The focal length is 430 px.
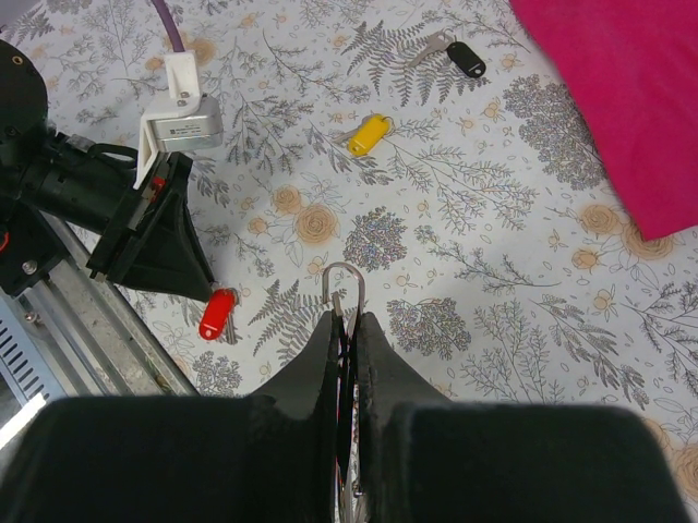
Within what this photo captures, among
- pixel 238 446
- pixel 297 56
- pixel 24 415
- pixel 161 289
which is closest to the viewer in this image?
pixel 238 446

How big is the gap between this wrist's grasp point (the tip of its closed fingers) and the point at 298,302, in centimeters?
24.1

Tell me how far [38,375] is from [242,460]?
48.2 cm

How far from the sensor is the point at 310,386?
82mm

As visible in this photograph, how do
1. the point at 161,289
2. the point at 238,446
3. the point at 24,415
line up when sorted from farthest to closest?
the point at 24,415, the point at 161,289, the point at 238,446

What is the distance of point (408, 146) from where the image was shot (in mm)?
412

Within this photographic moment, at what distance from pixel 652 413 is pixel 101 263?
16.66 inches

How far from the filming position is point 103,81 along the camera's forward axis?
49.5 cm

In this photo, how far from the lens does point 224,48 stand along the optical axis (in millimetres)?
480

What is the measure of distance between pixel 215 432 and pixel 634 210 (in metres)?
0.41

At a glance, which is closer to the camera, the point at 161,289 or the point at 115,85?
the point at 161,289

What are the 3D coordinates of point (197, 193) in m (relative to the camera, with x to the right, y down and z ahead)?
(-0.157, -0.074, 0.433)

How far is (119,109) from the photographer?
0.48 meters

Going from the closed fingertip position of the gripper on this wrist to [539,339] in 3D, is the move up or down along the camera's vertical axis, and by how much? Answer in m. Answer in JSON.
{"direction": "down", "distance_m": 0.041}

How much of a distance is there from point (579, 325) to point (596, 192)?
12.0cm

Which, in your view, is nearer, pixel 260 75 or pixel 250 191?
pixel 250 191

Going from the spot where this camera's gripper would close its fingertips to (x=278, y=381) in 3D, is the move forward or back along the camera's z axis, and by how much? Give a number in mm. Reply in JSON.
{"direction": "back", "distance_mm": 63}

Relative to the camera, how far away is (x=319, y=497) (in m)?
0.06

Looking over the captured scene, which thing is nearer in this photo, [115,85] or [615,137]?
[615,137]

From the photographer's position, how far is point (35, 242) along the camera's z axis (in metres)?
0.43

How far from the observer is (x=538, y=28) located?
0.41 m

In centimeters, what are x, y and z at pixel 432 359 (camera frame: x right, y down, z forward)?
(6.6, 7.7, 35.5)

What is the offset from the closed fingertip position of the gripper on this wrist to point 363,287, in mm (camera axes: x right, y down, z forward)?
(10, 0, 226)

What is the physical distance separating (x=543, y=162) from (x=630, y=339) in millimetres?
168

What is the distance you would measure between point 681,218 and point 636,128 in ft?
0.29

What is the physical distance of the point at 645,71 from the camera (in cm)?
37.7

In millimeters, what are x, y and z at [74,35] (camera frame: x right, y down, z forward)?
(-344, -286, 522)
